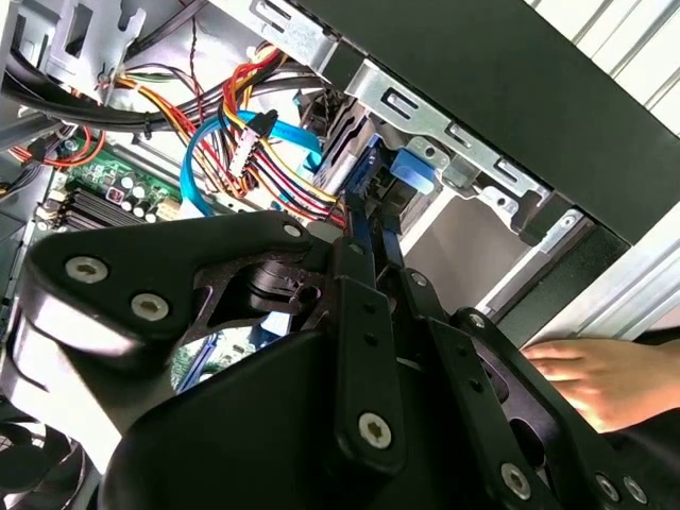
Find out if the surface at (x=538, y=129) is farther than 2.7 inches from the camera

yes

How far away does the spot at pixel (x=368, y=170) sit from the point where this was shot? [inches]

Roughly 6.5 inches.

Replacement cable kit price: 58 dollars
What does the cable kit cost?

The replacement cable kit costs 58 dollars.

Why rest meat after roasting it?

Resting lets the juices settle back into the meat so it stays moist when sliced.

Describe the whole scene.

A black gripper reaches into an open metal case filled with colourful wires, a flat blue cable and green circuit boards. A person's hand rests on the right side, near a pale ridged surface.

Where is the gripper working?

It is working inside an open computer case.

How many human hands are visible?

One human hand is visible.

